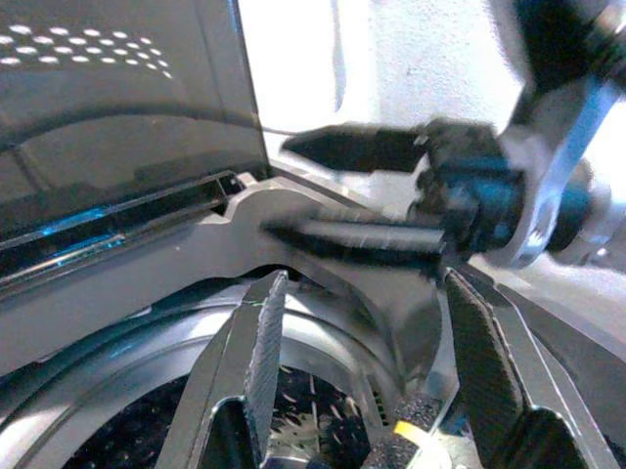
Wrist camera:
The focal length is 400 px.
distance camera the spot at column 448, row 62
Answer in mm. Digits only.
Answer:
663
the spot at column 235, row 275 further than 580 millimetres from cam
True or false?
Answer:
False
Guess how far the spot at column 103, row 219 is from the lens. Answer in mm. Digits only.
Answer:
364
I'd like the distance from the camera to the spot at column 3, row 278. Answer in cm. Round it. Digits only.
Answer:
33
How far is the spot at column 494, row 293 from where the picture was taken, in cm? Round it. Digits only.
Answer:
9
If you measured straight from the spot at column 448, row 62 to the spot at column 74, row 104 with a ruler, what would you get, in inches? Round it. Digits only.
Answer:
22
